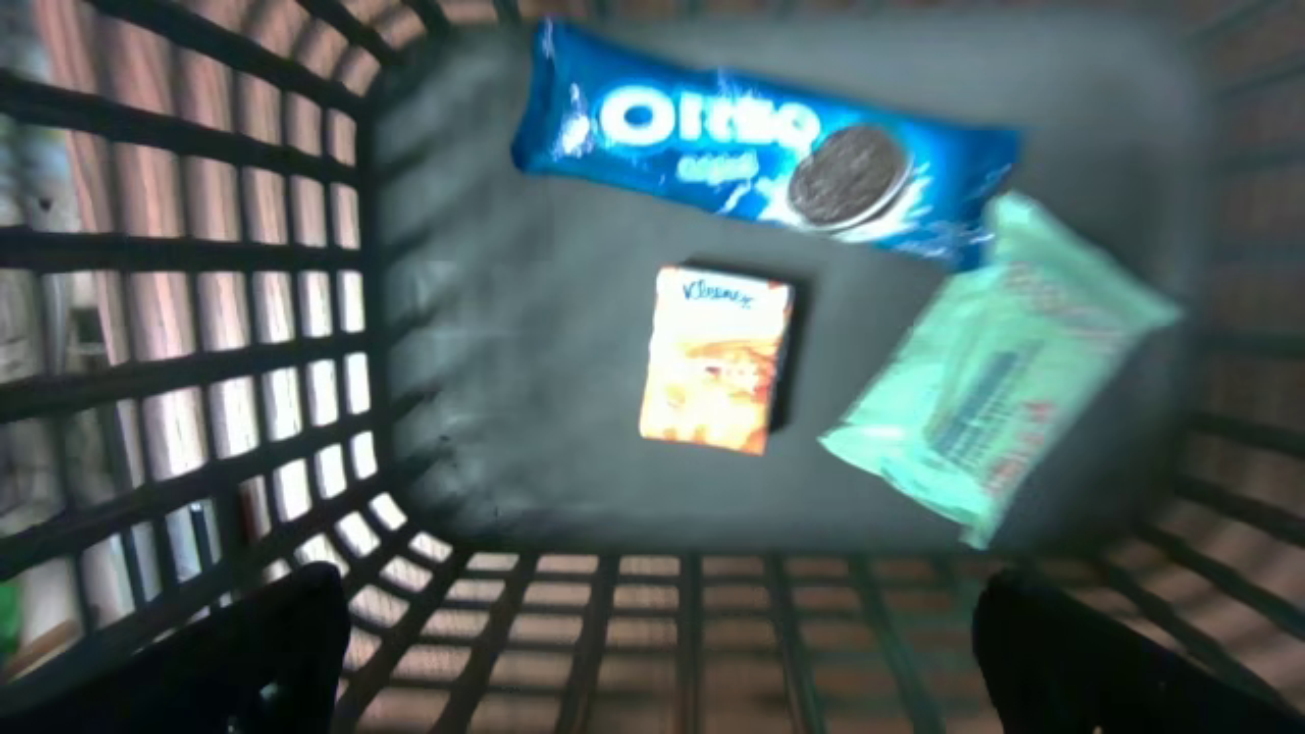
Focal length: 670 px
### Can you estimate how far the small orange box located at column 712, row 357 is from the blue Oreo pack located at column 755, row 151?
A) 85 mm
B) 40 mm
A

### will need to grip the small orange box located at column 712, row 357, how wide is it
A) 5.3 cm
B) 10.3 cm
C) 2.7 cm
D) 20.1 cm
A

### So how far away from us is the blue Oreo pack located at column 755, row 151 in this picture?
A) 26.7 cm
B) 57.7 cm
A

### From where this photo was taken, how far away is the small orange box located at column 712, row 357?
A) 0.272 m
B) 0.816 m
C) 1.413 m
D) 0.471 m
A

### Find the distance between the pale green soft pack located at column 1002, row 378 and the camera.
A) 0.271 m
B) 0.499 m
A

